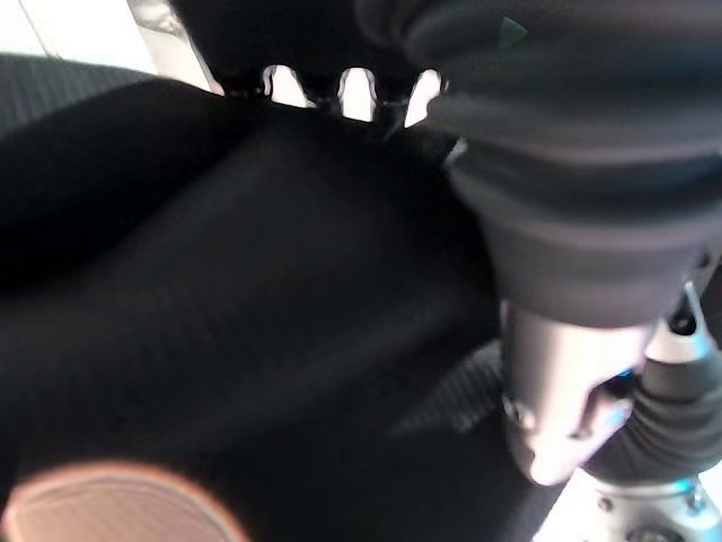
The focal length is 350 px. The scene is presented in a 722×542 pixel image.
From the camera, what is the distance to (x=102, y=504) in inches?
2.60

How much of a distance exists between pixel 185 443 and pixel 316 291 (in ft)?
0.132

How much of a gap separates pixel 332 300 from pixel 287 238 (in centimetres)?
1.8

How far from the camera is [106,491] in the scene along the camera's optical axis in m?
0.066

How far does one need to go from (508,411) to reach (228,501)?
67 millimetres

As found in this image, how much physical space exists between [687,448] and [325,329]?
204 mm

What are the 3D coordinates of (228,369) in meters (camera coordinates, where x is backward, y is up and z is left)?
(-0.073, -0.016, 0.029)

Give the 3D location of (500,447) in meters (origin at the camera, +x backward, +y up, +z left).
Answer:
(-0.088, -0.039, -0.033)

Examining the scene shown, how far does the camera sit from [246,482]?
0.075 meters

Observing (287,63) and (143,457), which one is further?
(287,63)

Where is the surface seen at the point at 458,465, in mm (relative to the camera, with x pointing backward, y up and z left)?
(-91, -45, -23)

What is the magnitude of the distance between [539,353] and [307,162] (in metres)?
0.070

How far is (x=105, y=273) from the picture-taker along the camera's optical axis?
7.5 cm

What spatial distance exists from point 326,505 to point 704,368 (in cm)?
19.4

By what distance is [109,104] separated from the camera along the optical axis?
3.41 inches

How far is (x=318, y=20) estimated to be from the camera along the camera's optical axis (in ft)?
0.264

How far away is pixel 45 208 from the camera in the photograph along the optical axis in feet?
0.255

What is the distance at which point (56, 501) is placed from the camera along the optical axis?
6.4 cm

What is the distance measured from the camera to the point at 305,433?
82 mm
